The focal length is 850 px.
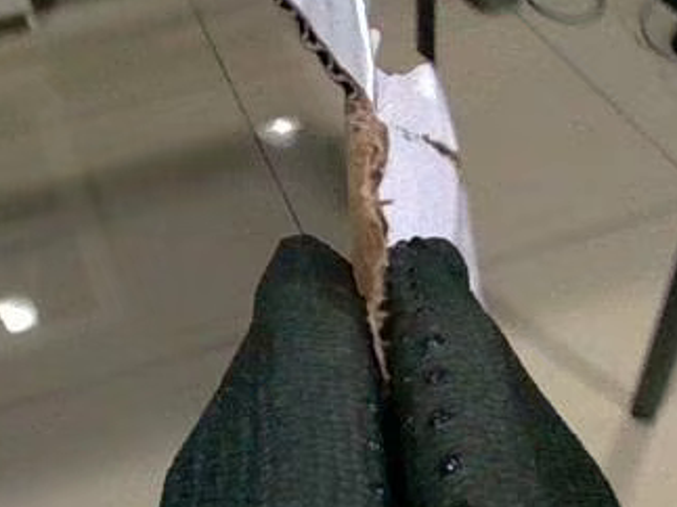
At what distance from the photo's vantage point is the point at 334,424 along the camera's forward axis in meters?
0.064

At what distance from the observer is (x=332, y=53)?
0.095 metres

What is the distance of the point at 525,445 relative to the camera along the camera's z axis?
6.4cm

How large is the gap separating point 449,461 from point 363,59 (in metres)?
0.053

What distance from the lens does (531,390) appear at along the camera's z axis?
7.3 centimetres

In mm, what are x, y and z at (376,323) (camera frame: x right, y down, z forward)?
(4, 7, 83)

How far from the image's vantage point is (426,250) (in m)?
0.092

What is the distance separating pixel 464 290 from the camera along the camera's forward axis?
3.35 inches

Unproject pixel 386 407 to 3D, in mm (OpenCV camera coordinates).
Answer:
(4, 13, 74)

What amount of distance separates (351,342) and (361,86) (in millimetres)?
35

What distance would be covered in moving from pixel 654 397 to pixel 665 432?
0.045 metres

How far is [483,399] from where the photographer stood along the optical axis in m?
0.067

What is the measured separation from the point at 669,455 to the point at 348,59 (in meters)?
0.940

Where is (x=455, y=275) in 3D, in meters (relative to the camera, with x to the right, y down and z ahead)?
(0.012, 0.002, 0.088)

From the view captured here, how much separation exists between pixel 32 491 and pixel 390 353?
0.926 meters

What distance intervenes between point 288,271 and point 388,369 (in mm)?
16

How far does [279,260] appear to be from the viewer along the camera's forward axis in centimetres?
9.0

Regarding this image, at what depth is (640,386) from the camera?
948 mm
